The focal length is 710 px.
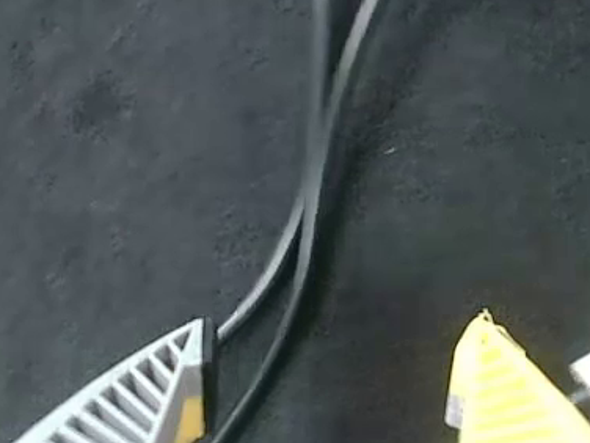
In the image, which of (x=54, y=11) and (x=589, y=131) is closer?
(x=589, y=131)

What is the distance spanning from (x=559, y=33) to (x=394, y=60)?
0.031 m

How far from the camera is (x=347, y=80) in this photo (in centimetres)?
15.1

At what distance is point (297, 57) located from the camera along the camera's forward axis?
155 mm

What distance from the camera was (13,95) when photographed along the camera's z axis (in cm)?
17.3

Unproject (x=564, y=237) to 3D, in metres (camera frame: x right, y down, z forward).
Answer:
(0.050, 0.003, 0.137)

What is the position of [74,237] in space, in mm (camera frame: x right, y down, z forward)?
(-51, 4, 163)

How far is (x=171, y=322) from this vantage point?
15.4 cm

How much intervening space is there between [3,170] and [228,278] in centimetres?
6.5

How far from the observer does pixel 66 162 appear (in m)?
0.166

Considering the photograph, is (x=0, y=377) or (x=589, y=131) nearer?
(x=589, y=131)

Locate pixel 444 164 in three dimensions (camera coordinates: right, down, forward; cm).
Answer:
(3.0, -1.1, 14.5)

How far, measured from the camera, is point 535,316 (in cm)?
13.7

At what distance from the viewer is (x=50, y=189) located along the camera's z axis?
166 mm

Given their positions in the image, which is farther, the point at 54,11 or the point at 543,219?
the point at 54,11

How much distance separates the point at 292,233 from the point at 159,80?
4.9cm

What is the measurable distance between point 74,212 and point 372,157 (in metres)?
0.070

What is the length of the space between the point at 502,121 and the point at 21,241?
111mm

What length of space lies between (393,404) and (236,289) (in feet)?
0.130

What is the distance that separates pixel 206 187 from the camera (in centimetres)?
15.6

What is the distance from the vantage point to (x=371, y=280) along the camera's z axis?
5.71 inches
